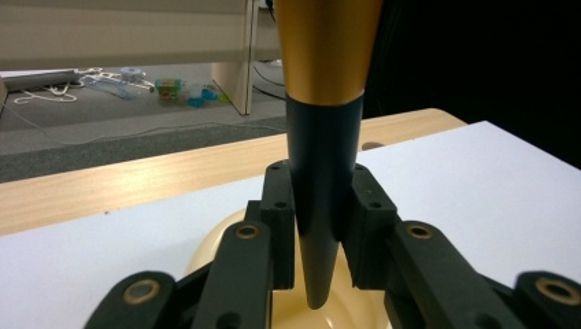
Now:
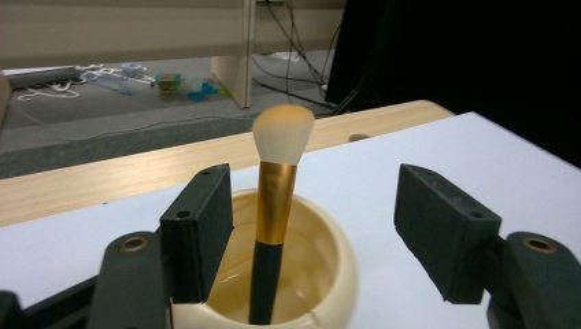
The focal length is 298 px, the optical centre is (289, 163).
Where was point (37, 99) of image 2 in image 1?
[34, 102]
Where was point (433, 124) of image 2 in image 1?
[448, 132]
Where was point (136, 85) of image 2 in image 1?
[135, 90]
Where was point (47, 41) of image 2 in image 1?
[46, 44]
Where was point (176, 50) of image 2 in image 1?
[177, 55]
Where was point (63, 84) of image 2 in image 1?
[61, 87]
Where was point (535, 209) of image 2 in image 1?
[563, 223]
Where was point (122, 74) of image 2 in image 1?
[121, 79]
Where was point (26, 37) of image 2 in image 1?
[25, 39]
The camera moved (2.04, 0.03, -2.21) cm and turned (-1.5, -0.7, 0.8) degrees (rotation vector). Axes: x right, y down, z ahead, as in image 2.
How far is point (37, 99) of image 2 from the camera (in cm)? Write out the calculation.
Match in image 1: (34, 102)
Lens distortion: small
Without the rotation = (34, 102) rotated by (1.5, 0.7, -0.8) degrees = (38, 98)
Shift in x = 38 − 37 = 1 px, too small to triangulate
Estimated depth ≈ 164.2 cm
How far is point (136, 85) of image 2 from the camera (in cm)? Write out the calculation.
Match in image 1: (135, 90)
Lens distortion: small
Without the rotation = (135, 90) rotated by (1.5, 0.7, -0.8) degrees = (138, 84)
Shift in x = 138 − 136 = 2 px, too small to triangulate
Estimated depth ≈ 191.4 cm
